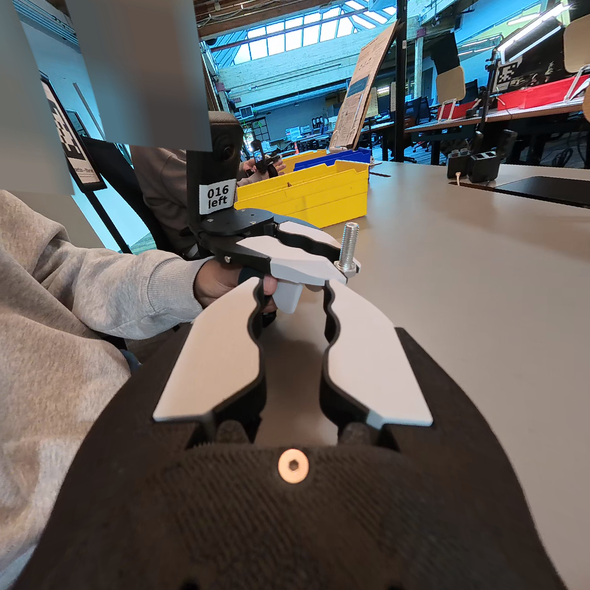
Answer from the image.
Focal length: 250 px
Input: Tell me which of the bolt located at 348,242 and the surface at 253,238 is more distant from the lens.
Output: The surface at 253,238 lies farther out.
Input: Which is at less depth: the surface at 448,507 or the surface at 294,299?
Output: The surface at 448,507 sits closer.
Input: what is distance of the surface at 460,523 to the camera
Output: Close to 4.3 centimetres.
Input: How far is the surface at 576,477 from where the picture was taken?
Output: About 13.0 centimetres from the camera.
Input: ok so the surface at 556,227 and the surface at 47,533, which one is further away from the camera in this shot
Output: The more distant is the surface at 556,227.
